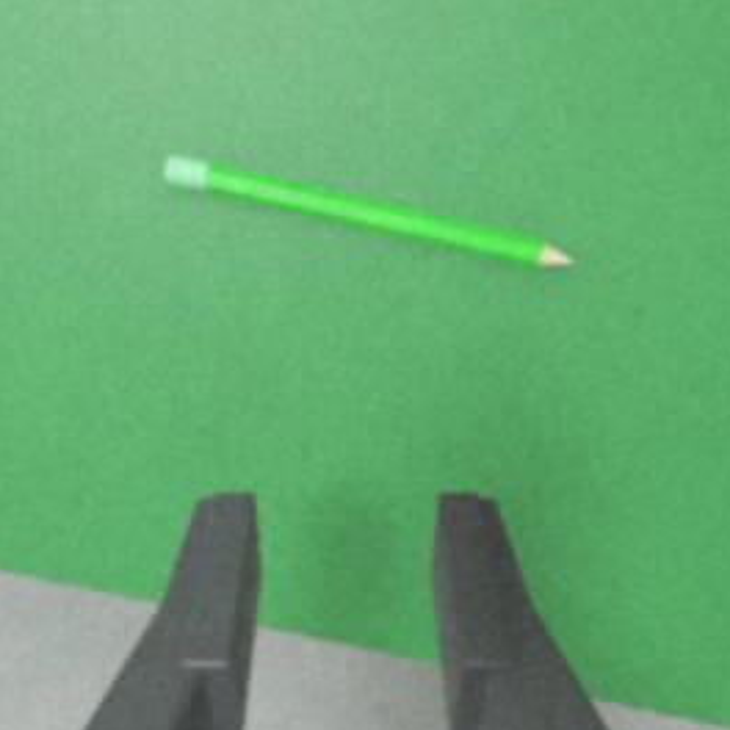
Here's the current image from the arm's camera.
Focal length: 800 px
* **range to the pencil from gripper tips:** 5 in
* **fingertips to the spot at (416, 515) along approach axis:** 4 in
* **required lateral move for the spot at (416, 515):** right
